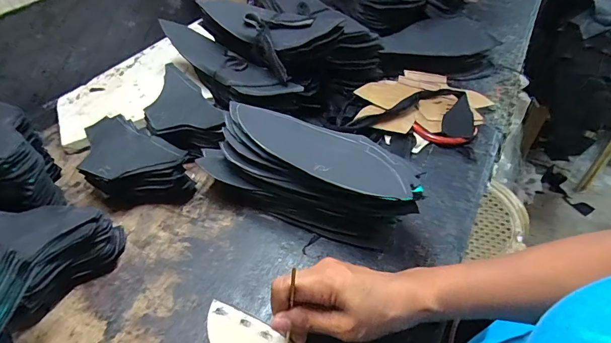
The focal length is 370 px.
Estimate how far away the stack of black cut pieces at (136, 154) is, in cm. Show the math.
Opposite edges: (85, 130), (196, 192)
Physical size ≈ 16.0 cm
Apparent size = √((196 − 85)² + (192 − 130)²) = 127 px
Depth = focal length × physical size / apparent size = 370 × 16.0 / 127 = 46.6 cm
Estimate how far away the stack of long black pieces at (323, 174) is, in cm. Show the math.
Opposite edges: (222, 133), (418, 212)
Physical size ≈ 24.1 cm
Apparent size = √((418 − 222)² + (212 − 133)²) = 211 px
Depth = focal length × physical size / apparent size = 370 × 24.1 / 211 = 42.3 cm
